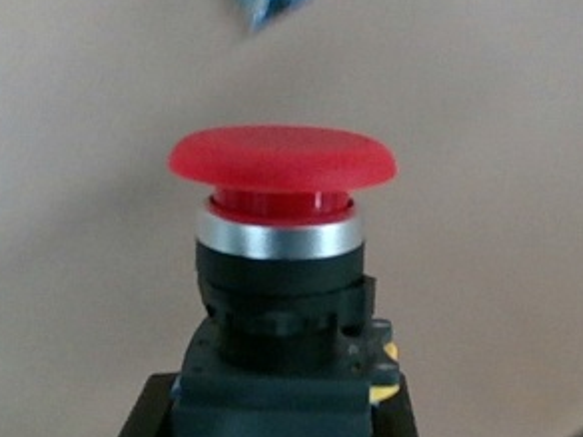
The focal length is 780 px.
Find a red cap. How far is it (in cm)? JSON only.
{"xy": [278, 176], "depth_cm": 13.0}
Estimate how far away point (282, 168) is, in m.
0.131
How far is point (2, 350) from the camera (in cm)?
40.4
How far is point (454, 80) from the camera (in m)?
0.360
